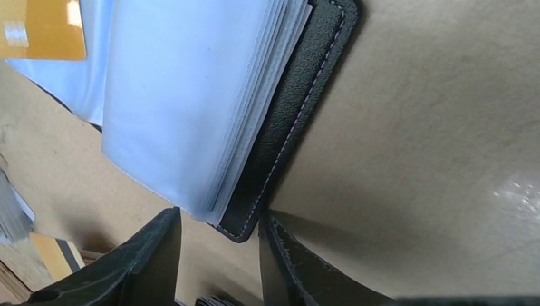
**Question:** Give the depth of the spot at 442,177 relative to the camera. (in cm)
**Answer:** Around 11.2 centimetres

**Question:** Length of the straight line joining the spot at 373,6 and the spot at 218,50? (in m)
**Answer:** Around 0.044 metres

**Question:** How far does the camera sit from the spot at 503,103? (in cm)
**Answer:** Around 9.8 centimetres

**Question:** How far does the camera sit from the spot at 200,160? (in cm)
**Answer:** Around 13.6 centimetres

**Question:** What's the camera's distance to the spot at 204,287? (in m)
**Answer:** Around 0.196 metres

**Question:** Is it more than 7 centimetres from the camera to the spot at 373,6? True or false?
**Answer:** True

